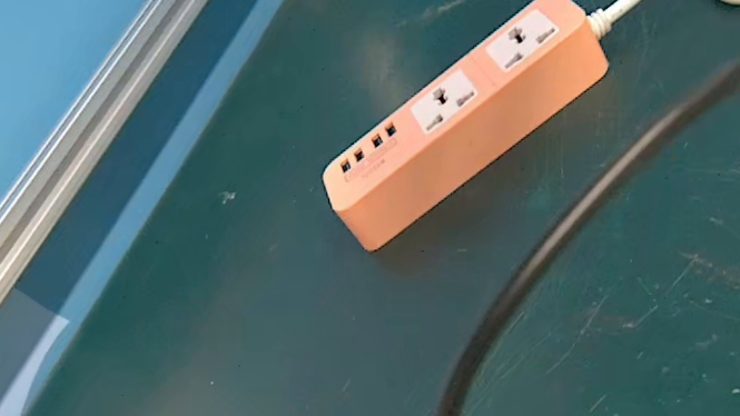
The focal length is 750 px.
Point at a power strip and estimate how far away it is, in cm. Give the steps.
Location: (535, 65)
Edges: (340, 216), (588, 22)
Size in pixels = √((588 − 340)² + (216 − 22)²) = 315 px
True size ≈ 14.8 cm
Depth = focal length × true size ÷ size in pixels = 750 × 14.8 ÷ 315 = 35.2 cm
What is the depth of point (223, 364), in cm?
41.0
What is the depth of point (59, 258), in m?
0.534
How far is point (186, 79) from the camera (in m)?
0.602
